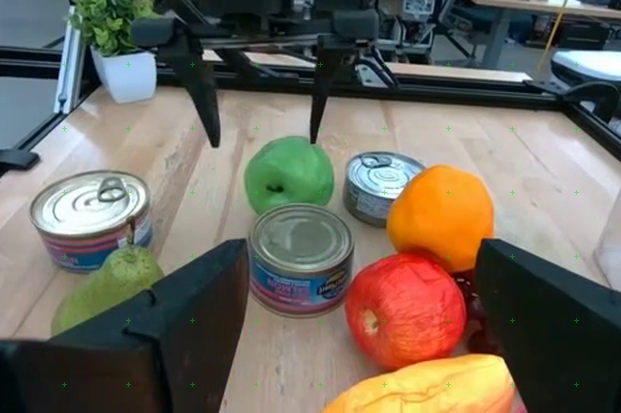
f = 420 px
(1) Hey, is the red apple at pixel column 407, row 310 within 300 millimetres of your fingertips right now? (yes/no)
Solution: yes
